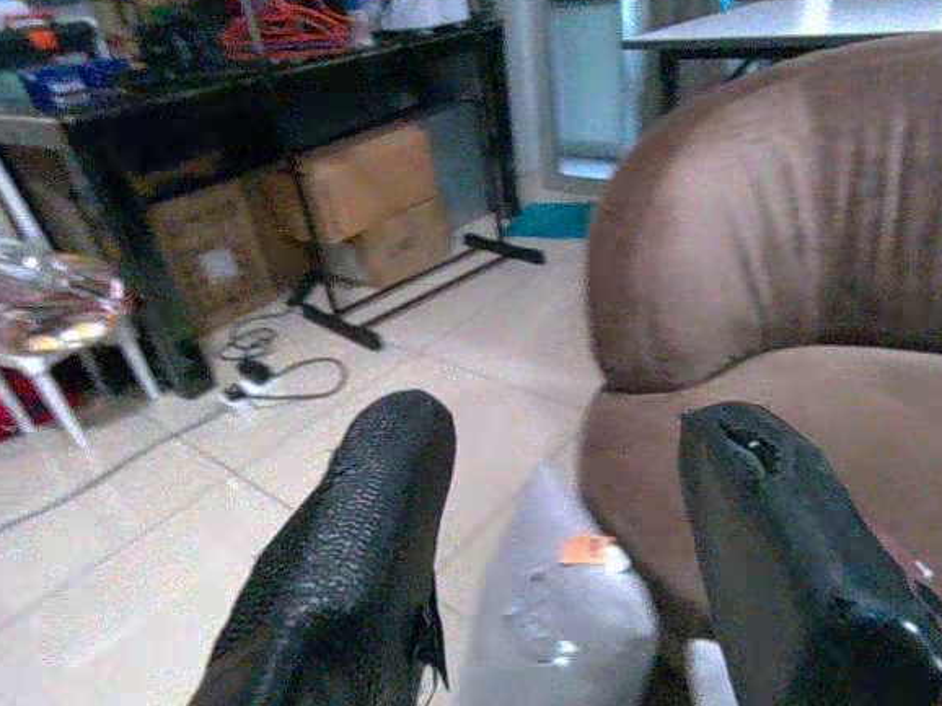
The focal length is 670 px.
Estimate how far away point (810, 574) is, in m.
0.063
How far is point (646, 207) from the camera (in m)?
0.803
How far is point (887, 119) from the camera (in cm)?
84.3
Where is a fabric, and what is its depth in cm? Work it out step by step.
Pixel: (840, 196)
Endpoints: (803, 57), (824, 342)
Size in the image = sqrt((824 - 803)**2 + (342 - 57)**2) = 286 px
Real size ~ 39.0 cm
Depth = focal length * real size / size in the image = 670 * 39.0 / 286 = 91.4 cm
